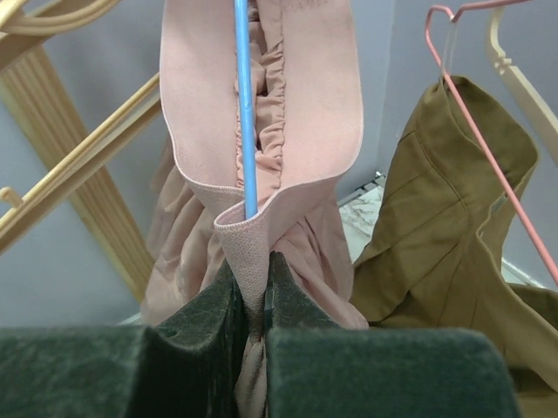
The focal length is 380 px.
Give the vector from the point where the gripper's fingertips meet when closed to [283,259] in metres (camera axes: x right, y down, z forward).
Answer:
(0.009, -0.002, -0.019)

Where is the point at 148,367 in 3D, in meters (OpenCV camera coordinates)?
(-0.012, 0.015, 0.034)

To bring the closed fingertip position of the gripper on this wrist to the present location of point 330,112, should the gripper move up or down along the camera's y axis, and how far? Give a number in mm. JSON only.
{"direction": "up", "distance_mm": 65}

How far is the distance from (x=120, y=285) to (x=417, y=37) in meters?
0.599

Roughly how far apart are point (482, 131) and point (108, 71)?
37.9cm

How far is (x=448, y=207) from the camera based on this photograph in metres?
0.355

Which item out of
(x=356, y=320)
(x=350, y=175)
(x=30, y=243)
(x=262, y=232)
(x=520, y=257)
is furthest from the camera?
(x=350, y=175)

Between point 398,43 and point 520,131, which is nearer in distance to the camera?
point 520,131

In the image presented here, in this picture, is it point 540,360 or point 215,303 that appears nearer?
point 215,303

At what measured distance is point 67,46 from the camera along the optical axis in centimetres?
36.5

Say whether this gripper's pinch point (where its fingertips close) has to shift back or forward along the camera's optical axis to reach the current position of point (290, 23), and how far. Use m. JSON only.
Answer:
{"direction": "forward", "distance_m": 0.051}

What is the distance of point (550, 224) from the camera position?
0.530 metres

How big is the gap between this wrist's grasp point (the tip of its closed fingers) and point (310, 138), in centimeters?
6.3

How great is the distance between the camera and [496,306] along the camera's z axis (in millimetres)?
232

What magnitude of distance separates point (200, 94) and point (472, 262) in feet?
0.722

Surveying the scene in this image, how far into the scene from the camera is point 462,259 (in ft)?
0.964

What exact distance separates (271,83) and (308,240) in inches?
3.40

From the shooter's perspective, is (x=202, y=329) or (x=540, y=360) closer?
(x=202, y=329)

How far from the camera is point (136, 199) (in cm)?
51.7

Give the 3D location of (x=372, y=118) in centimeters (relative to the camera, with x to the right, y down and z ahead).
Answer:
(17.6, -16.9, 71.3)

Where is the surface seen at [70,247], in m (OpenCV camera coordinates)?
(-0.280, 0.052, 0.500)

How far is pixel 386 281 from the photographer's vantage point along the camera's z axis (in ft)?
1.489

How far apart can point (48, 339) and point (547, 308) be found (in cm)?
27.2

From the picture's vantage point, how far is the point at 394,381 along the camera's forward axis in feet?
0.101

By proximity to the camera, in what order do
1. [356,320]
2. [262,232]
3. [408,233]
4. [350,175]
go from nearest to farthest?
[262,232]
[356,320]
[408,233]
[350,175]

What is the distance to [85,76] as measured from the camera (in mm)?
390

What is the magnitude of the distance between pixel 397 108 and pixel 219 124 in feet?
1.951
